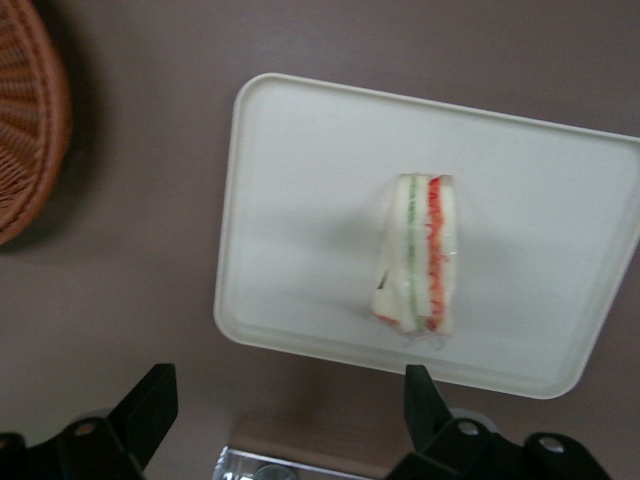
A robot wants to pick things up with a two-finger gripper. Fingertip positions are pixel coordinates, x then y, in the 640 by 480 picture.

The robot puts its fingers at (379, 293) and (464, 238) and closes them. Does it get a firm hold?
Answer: No

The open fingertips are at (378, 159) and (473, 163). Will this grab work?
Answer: No

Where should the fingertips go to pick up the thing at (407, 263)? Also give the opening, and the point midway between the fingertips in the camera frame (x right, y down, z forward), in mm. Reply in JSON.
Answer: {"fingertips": [[368, 272], [467, 286]], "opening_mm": 84, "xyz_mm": [79, 28, 324]}

